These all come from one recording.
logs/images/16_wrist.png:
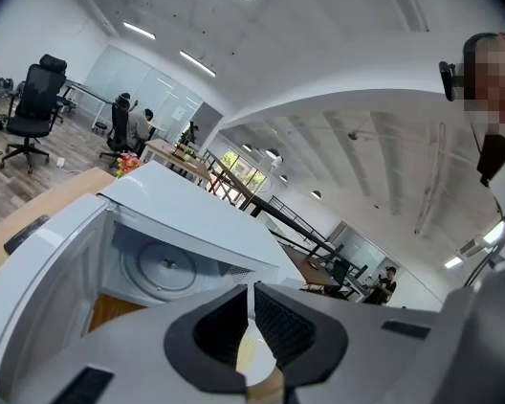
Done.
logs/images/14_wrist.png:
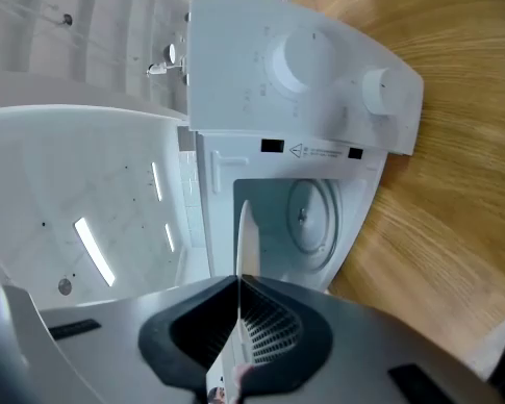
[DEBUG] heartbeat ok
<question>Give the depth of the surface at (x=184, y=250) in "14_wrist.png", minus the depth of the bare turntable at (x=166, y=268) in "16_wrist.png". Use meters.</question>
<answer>5.065</answer>
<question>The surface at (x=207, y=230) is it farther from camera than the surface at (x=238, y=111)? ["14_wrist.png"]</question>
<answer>yes</answer>
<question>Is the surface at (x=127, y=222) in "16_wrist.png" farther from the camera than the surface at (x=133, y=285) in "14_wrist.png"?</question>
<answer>no</answer>
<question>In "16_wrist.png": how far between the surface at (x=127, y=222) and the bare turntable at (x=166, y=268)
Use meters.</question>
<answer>0.244</answer>
